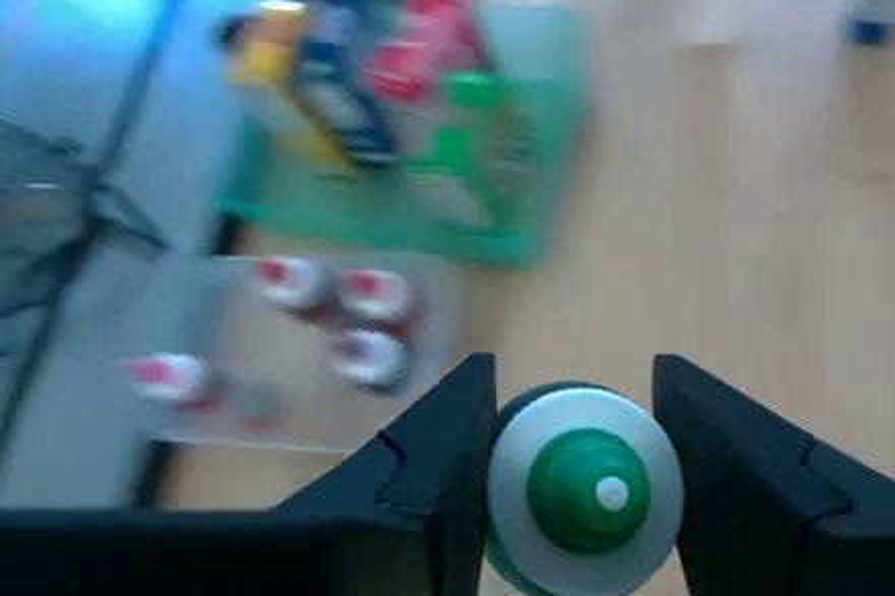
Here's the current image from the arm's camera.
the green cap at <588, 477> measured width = 1.5 centimeters
